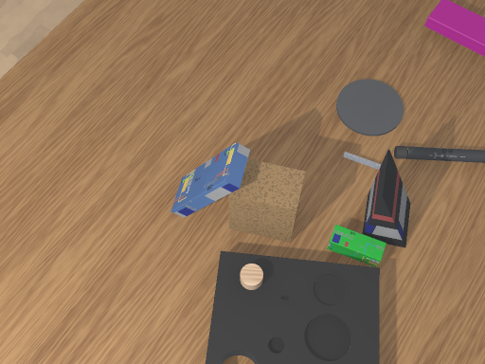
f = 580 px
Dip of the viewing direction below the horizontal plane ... 63 degrees
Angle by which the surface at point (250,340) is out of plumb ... 90 degrees
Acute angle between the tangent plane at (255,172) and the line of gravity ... 90 degrees
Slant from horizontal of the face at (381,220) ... 90 degrees
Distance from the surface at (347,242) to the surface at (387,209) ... 0.073 meters
